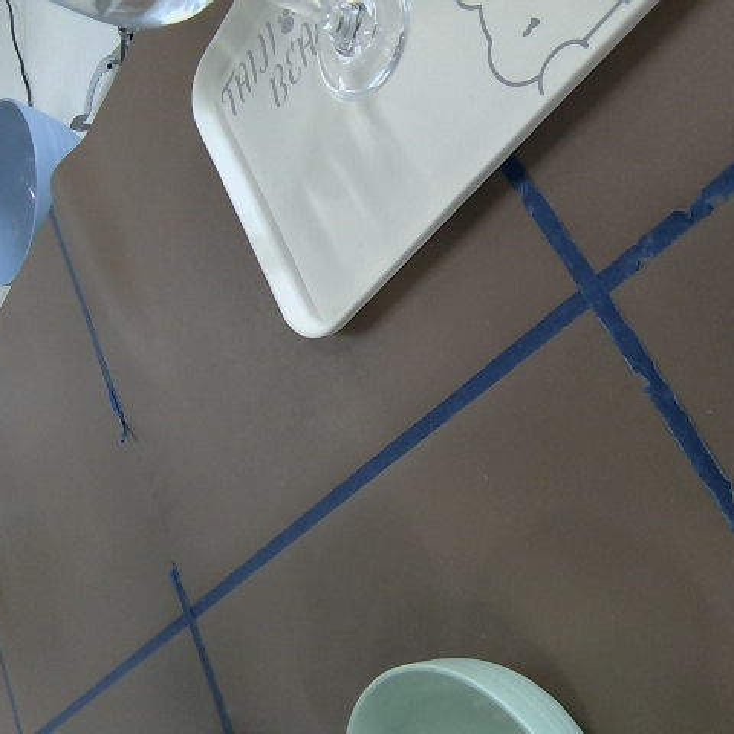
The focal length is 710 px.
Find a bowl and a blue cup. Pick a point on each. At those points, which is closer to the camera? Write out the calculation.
Bowl: pixel (447, 695), depth ≈ 33.3 cm
Blue cup: pixel (22, 144), depth ≈ 77.6 cm
Compare the depths: 33.3 < 77.6
Answer: bowl
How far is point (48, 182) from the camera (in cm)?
69.2
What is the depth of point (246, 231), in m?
0.446
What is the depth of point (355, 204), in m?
0.400
